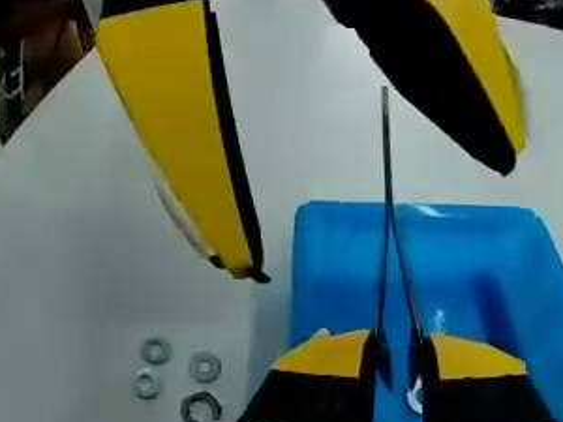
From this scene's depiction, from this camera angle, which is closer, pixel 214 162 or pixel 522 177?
pixel 214 162

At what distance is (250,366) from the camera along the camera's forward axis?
0.179m

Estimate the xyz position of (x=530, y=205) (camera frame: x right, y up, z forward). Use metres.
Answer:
(0.175, 0.000, 0.242)

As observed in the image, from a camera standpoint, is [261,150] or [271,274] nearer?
[271,274]

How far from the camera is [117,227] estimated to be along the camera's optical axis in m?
0.237

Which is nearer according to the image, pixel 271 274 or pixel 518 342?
pixel 518 342

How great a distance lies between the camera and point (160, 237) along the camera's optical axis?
0.765 feet

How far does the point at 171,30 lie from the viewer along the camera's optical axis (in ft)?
0.219

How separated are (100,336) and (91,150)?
0.514 feet

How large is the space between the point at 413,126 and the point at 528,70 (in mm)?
238

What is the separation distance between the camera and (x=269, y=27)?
454 millimetres

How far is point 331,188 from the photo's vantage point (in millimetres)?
260

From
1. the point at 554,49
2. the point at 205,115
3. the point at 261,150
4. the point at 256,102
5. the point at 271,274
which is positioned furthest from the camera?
the point at 554,49

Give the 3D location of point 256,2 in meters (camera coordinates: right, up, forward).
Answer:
(-0.052, 0.295, 0.521)

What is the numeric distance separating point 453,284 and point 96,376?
7.69 inches

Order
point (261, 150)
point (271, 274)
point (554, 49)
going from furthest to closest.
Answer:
point (554, 49), point (261, 150), point (271, 274)

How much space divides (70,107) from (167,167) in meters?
0.333

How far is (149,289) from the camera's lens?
208mm

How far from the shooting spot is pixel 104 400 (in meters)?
0.164

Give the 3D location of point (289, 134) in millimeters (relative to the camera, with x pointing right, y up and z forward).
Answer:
(6, 59, 302)

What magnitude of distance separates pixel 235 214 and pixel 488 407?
0.066m

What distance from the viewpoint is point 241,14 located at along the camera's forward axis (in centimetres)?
48.7

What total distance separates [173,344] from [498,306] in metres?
0.169
